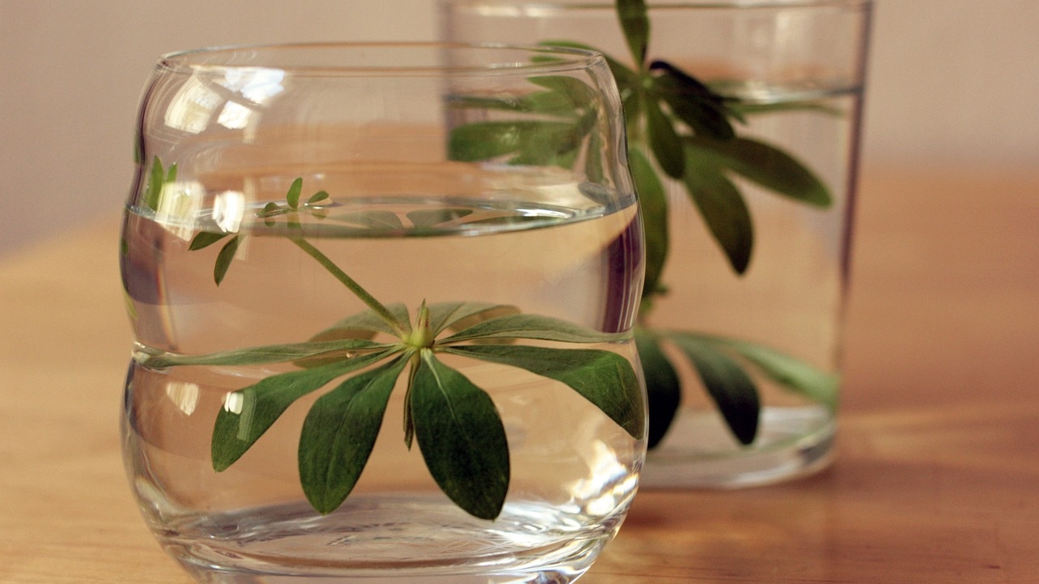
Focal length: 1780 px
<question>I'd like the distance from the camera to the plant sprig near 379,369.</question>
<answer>Approximately 10.6 inches.</answer>
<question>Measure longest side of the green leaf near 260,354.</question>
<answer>It comes to about 1.5 inches.</answer>
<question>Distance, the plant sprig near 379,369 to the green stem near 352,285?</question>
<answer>Around 0.5 inches.</answer>
